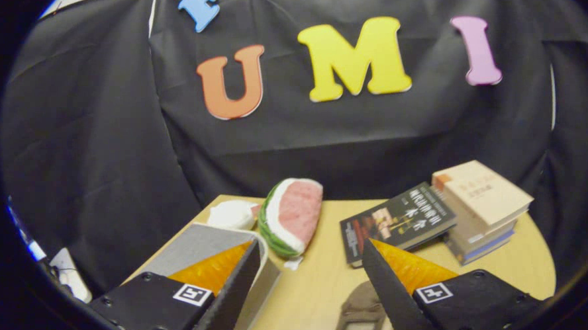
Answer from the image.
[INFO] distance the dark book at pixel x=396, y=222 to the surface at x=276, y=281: 0.32 m.
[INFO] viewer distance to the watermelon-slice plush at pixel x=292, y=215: 0.51 m.
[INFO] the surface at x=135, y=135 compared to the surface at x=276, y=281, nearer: The surface at x=276, y=281.
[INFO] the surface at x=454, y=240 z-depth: 0.36 m.
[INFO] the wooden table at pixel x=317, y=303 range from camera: 0.35 m.
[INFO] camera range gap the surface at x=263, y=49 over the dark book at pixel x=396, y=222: 0.26 m.
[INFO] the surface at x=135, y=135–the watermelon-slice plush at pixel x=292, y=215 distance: 0.90 m.
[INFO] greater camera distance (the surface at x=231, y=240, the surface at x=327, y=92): The surface at x=327, y=92.
